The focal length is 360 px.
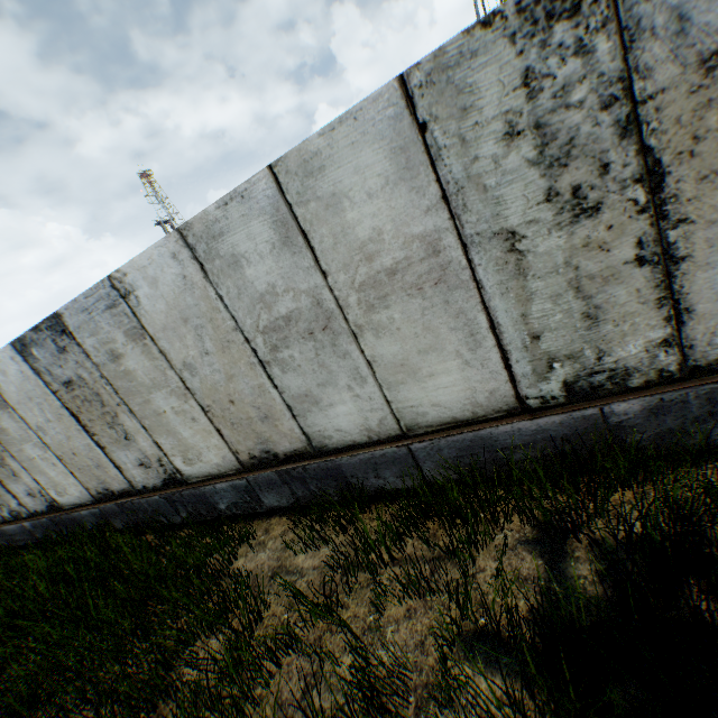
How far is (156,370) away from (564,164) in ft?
15.5

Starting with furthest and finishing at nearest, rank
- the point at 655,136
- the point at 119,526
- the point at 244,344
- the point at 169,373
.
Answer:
the point at 119,526 → the point at 169,373 → the point at 244,344 → the point at 655,136

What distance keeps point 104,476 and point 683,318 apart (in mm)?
7843

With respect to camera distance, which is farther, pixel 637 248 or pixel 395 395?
pixel 395 395

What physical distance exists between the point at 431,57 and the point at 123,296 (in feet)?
12.7

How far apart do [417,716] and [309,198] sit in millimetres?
3960

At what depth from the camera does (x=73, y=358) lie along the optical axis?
4.89m

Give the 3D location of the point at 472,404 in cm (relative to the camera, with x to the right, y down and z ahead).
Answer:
(111, 44, 351)

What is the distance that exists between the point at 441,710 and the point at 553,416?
2.37m

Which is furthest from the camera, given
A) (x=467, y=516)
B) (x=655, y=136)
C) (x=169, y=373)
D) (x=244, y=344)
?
(x=169, y=373)

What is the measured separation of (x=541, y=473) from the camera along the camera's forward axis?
124 inches

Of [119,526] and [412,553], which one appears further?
[119,526]

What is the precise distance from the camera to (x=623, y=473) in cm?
306

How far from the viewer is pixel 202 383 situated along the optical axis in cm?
441

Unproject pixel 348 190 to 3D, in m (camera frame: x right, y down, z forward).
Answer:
(-0.09, -1.39, 2.95)

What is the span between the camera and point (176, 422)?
489 cm

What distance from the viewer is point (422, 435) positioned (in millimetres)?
3850

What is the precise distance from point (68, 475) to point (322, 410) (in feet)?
17.9

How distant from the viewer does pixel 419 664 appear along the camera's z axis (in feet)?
8.96

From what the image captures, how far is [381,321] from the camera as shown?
3389mm

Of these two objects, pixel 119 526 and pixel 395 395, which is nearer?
pixel 395 395

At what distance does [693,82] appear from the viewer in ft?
7.03

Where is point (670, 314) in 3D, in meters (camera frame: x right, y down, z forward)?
(2.35, -0.33, 2.71)
